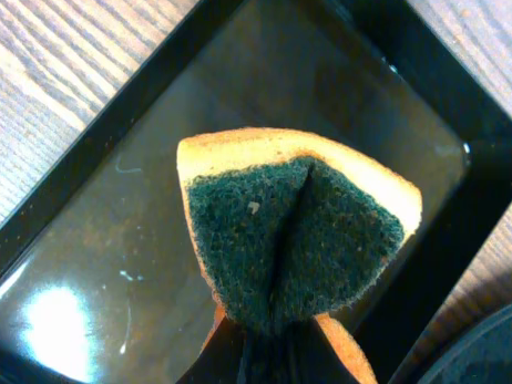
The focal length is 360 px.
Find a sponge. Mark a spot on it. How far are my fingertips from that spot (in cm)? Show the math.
Where the fingertips would meet: at (263, 312), depth ≈ 9.5 cm
Sponge: at (303, 213), depth ≈ 7.6 cm
Ahead = object depth − fingertip depth = 7.6 − 9.5 = -1.9 cm
Right of the fingertips ≈ 0.8 cm
Down from the fingertips ≈ -2.8 cm
Straight-line distance = √(ahead² + right² + down²) = √((-1.9)² + 0.8² + (-2.8)²) = 3.5 cm
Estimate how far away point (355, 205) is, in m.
0.07
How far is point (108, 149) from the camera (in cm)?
17.6
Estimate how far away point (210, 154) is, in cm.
7.5
